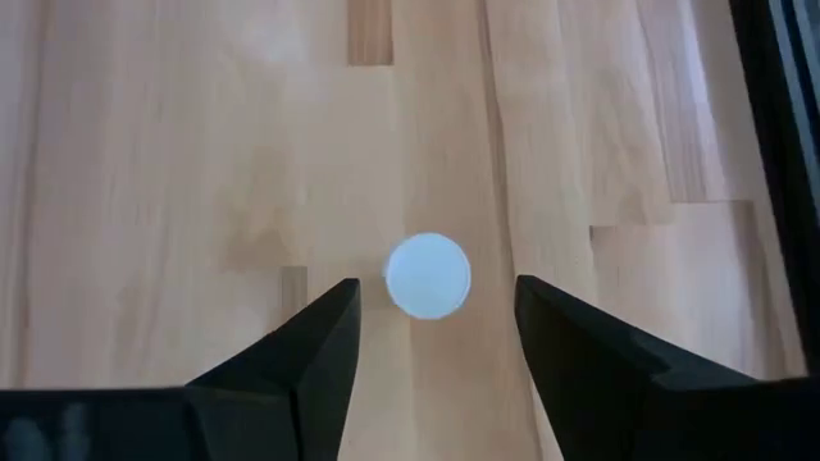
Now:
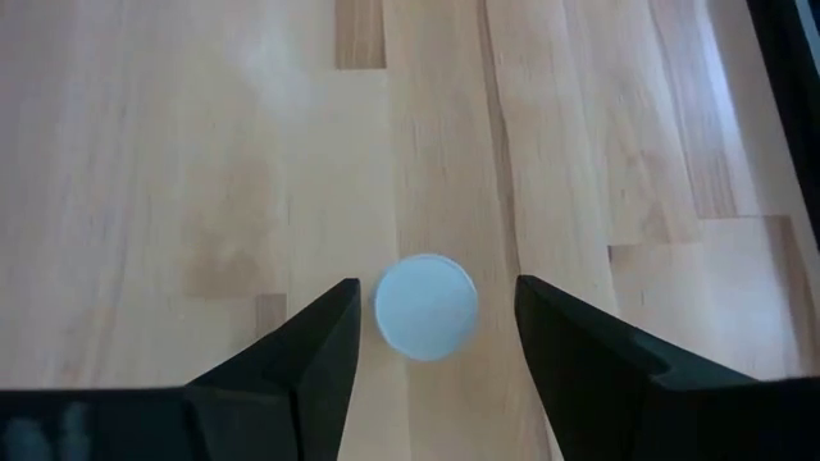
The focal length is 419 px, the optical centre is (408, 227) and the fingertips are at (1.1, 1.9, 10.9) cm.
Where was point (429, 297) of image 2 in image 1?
[429, 269]
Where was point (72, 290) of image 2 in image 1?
[121, 266]
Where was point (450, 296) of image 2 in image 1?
[447, 268]
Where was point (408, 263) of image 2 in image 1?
[412, 240]
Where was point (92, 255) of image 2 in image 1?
[138, 235]
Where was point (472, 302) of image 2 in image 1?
[464, 274]
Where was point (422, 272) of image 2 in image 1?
[424, 247]
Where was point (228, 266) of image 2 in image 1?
[257, 244]
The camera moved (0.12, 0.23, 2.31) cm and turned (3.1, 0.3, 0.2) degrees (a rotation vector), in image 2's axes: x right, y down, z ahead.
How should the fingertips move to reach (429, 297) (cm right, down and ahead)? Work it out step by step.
In image 1: (429, 269)
Lens distortion: small
With the camera's turn undone = (429, 269) rotated by (-3.1, -0.3, -0.2) degrees = (427, 292)
Shift in y = 292 − 297 = -5 px, too small to triangulate
Depth ≈ 10.3 cm
Right of the camera = (x − centre x) × depth / focal length = (429 − 408) × 10.3 / 419 = 0.5 cm
Down from the camera = (y − centre y) × depth / focal length = (297 − 227) × 10.3 / 419 = 1.7 cm
Offset = (right, down, depth) − fingertips = (0.5, 1.7, 10.3) − (1.1, 1.9, 10.9) = (-0.6, -0.2, -0.6) cm
Between the fingers? yes
